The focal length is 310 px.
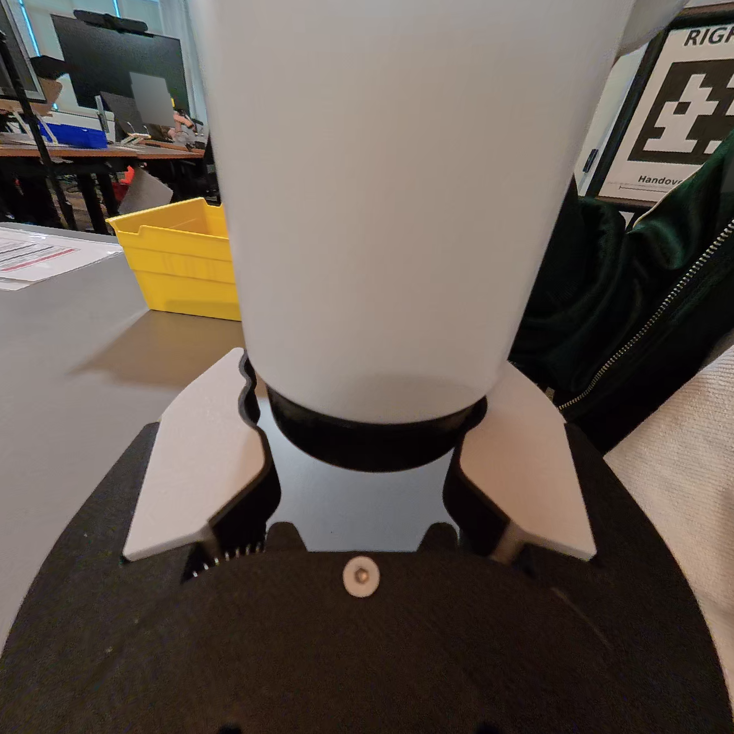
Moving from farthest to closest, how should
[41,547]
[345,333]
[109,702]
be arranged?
[41,547] → [345,333] → [109,702]

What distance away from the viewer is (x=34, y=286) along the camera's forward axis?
1.267 feet

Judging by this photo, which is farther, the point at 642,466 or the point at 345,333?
the point at 642,466

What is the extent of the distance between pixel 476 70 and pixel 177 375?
314 millimetres

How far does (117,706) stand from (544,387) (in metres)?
0.340

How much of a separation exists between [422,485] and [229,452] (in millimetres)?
179

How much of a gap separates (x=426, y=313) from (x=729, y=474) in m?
0.205

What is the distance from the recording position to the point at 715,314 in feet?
0.667

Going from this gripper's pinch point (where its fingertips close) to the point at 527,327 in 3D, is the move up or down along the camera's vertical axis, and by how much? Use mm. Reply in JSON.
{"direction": "up", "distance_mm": 26}

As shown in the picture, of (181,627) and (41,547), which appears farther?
(41,547)

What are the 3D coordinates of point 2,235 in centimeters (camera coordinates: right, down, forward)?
(-60.4, -21.7, 51.0)

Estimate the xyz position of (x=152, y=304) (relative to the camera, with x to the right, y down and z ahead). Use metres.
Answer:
(-0.258, -0.075, 0.370)

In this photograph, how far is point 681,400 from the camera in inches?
7.37

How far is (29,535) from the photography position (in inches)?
6.51

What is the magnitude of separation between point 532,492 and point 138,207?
3.584 m

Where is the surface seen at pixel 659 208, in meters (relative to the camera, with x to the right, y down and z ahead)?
(0.254, -0.138, 0.268)

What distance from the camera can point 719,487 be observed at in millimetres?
157

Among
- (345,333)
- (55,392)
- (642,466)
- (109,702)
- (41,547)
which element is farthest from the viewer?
(55,392)

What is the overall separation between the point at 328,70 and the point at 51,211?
3324mm

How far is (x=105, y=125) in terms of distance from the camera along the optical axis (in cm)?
323.9

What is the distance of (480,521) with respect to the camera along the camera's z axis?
0.067 meters

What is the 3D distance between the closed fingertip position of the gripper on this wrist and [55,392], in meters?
0.274

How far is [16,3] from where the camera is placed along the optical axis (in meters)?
4.359

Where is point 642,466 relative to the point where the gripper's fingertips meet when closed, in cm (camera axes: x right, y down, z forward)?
(17.4, 7.2, 4.8)

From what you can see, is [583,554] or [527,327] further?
[527,327]

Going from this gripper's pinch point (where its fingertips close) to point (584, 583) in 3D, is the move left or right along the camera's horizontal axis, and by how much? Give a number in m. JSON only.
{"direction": "right", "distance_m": 0.038}

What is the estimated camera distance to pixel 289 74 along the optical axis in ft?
0.148
